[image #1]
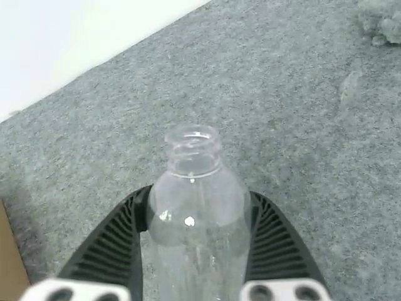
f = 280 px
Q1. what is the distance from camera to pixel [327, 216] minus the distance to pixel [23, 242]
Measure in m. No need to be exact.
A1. -0.07

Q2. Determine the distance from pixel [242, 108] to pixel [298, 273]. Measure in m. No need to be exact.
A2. 0.23

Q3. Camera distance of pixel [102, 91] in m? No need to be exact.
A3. 0.38

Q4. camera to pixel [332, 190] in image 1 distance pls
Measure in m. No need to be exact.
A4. 0.22

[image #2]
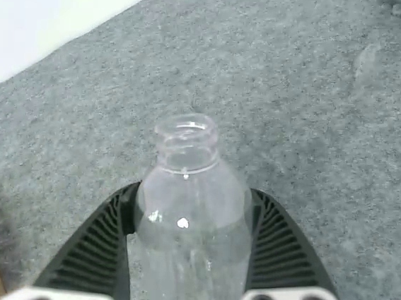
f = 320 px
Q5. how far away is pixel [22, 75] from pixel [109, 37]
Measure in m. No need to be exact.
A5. 0.12

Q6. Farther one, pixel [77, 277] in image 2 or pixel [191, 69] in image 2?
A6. pixel [191, 69] in image 2

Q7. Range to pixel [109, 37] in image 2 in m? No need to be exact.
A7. 0.39

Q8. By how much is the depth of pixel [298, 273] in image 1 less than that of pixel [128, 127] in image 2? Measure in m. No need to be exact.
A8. 0.24

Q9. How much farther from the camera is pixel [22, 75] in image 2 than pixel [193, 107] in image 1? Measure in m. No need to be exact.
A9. 0.08

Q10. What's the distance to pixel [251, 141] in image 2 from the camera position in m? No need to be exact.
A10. 0.27

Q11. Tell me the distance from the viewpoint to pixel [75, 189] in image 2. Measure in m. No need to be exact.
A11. 0.30

